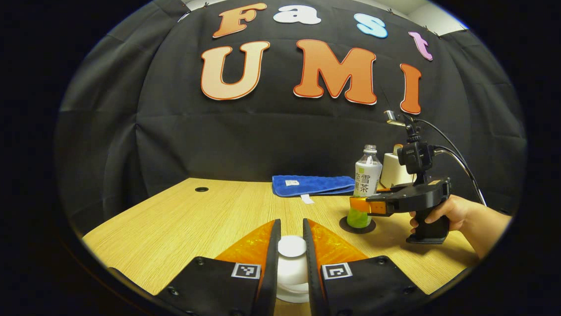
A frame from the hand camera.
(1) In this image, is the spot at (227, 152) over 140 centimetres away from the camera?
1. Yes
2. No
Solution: 2
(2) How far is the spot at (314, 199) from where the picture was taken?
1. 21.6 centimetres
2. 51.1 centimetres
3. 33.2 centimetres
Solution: 2
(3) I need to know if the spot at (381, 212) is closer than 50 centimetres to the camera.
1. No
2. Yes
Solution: 2
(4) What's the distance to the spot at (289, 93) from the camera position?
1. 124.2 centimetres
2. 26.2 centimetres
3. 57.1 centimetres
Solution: 3
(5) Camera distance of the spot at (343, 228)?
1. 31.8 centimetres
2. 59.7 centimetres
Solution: 1
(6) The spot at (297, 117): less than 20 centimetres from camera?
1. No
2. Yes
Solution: 1
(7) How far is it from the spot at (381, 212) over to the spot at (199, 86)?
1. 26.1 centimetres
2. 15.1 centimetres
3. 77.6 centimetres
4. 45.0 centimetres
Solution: 3
